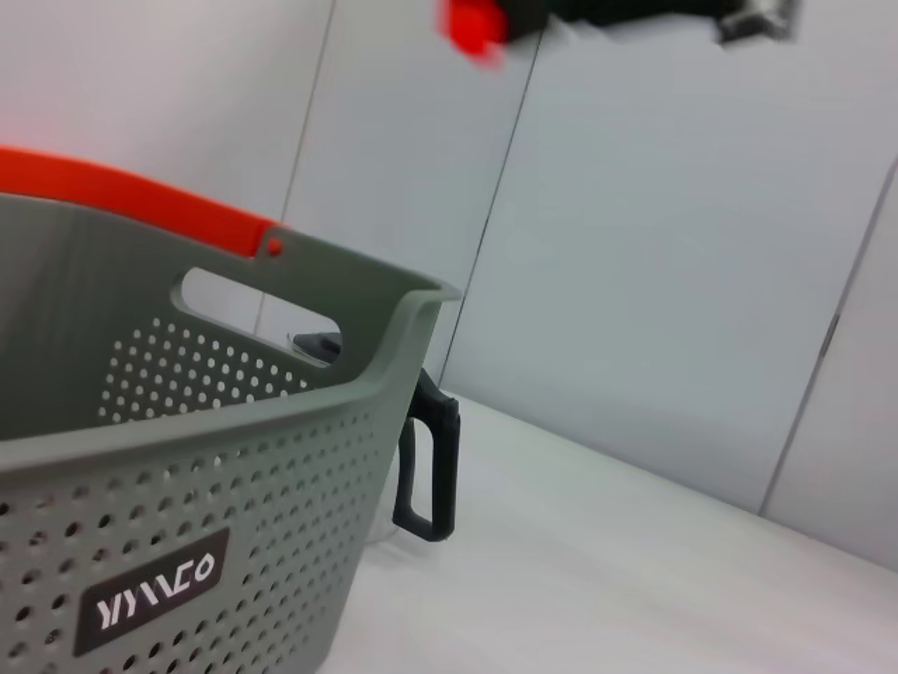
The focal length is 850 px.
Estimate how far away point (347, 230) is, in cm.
74.2
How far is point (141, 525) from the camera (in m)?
0.238
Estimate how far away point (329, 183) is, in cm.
70.0
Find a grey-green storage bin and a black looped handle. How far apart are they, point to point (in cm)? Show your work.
Grey-green storage bin: at (194, 471), depth ≈ 24.9 cm
Black looped handle: at (431, 407), depth ≈ 51.9 cm
Difference in the image plane ≈ 6.6 cm
Depth difference = 51.9 − 24.9 = 27.0 cm
Total distance = √(difference in the image plane² + depth difference²) = √(6.6² + 27.0²) = 27.8 cm
